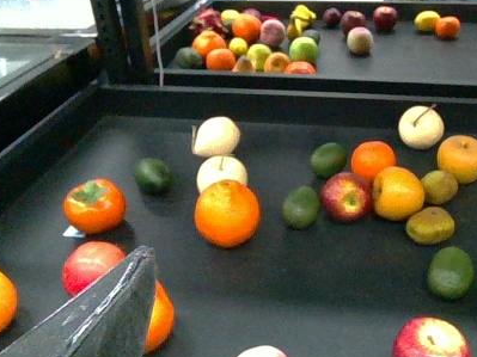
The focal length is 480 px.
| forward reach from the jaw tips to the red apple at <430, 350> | 25.4 cm |
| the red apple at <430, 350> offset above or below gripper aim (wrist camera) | Down: 35.1 cm |
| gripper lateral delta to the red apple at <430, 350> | Right: 12.0 cm |
